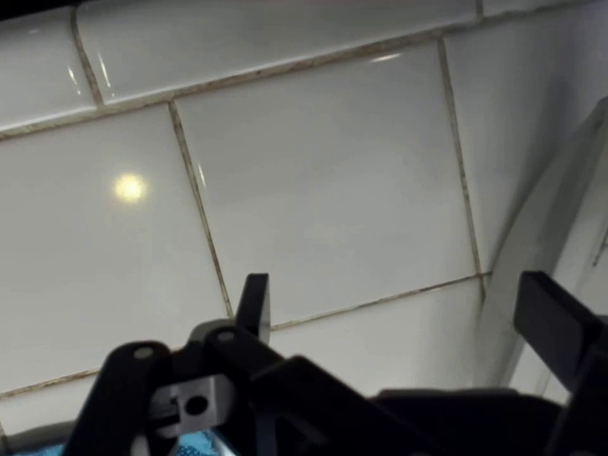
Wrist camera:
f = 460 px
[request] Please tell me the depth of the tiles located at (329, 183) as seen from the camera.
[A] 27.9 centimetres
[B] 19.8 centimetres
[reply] B
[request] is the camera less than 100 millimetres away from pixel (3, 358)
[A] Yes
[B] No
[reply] B
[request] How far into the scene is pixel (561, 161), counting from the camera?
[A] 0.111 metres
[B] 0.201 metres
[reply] B
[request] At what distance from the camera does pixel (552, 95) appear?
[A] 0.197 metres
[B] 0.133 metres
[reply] A
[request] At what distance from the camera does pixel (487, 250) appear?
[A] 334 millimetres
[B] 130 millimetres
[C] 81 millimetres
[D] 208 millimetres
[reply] D
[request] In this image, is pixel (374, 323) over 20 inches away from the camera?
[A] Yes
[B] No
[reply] B
